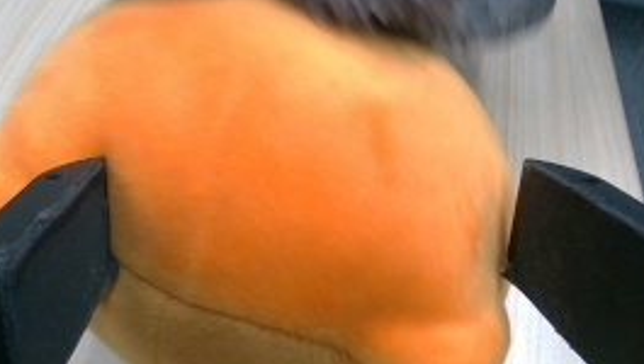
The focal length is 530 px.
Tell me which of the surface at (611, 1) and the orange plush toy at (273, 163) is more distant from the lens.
the surface at (611, 1)

